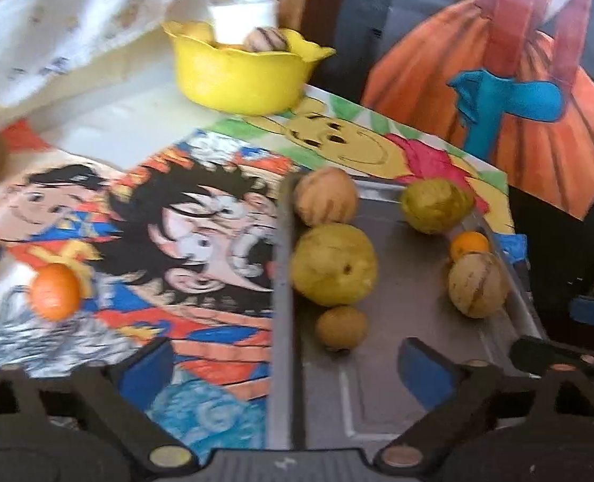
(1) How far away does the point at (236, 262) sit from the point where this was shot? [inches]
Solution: 10.8 in
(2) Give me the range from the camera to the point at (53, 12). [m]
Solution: 0.278 m
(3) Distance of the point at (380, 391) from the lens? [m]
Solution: 0.212 m
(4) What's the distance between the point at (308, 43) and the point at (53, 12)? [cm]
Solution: 35.0 cm
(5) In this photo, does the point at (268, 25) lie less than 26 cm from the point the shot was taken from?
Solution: No
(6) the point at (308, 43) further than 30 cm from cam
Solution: Yes
